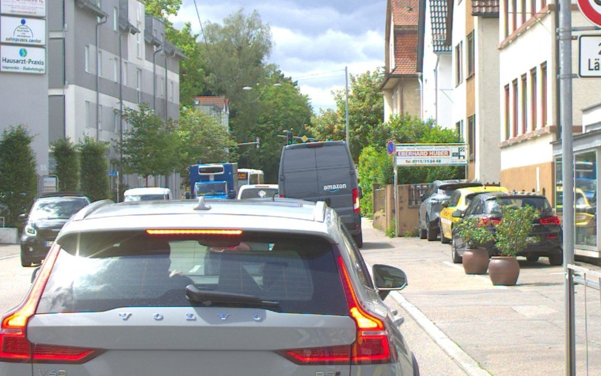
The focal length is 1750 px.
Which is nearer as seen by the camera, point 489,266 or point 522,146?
point 489,266

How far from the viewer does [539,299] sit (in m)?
24.3

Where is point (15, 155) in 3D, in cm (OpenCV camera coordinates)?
(-1025, -117, 6309)

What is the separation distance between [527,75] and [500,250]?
19035 millimetres

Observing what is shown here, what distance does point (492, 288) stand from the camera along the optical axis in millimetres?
26999

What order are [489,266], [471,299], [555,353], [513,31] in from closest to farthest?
[555,353], [471,299], [489,266], [513,31]

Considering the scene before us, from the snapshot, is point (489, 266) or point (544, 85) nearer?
point (489, 266)

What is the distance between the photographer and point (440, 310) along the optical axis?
22713 millimetres

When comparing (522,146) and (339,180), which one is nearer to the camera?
(339,180)

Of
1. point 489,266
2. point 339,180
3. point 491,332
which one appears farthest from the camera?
point 339,180

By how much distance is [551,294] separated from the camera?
25361mm

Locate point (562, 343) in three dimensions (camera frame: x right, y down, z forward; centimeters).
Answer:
(260, 153, 1731)

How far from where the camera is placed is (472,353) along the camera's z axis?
16.5m

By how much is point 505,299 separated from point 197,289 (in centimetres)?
1644

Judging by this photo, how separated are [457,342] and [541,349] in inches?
49.6

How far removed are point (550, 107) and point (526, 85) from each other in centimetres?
440

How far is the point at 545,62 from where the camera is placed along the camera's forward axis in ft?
150

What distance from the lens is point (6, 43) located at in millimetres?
66293

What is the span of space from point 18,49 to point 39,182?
6034mm

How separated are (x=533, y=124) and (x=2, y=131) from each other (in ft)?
60.0

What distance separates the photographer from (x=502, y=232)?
1221 inches

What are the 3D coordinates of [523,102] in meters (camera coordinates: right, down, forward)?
(6.44, -2.46, 50.66)

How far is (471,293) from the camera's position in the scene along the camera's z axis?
85.1ft
